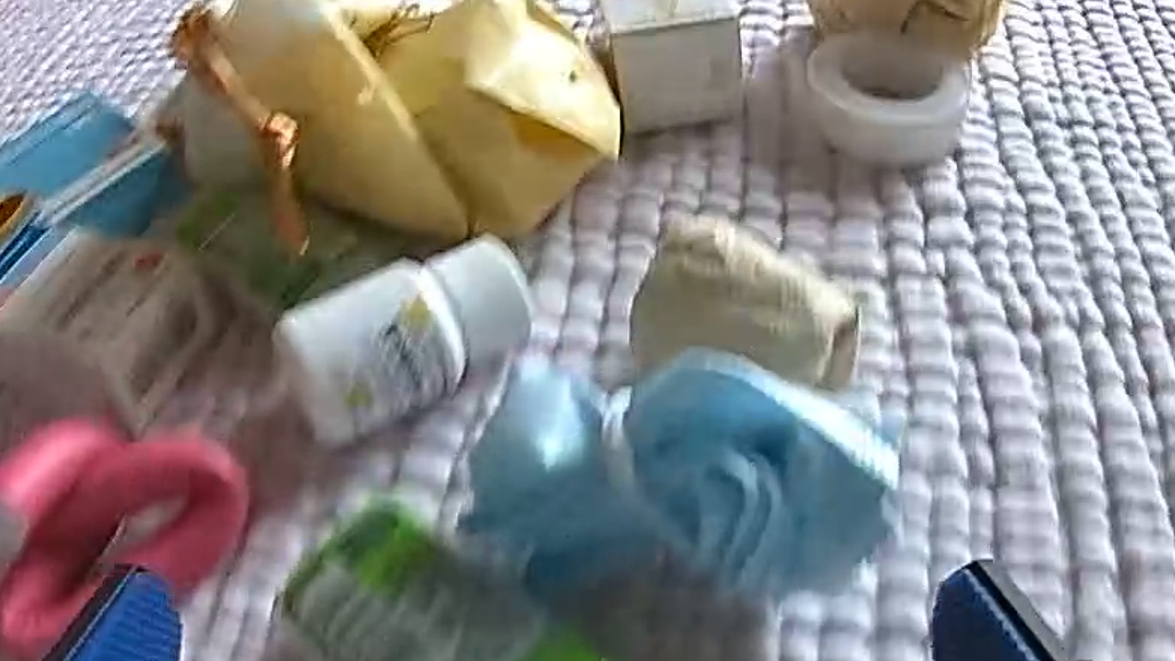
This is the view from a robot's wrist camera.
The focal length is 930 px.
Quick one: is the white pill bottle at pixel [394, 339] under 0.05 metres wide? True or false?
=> True
